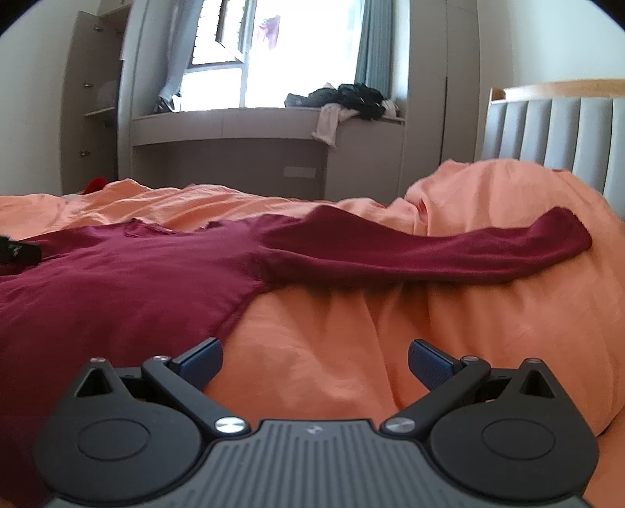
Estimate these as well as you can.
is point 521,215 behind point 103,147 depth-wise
nope
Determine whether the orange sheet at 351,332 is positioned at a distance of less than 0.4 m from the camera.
yep
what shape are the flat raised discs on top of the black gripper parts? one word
Circular
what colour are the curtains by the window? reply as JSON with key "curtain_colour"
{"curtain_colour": "grey-blue"}
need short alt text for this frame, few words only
Gripper facing a shirt laid on a bed
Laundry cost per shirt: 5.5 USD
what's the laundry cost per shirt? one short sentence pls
The laundry cost is 5.5 USD per shirt.
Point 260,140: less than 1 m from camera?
nope
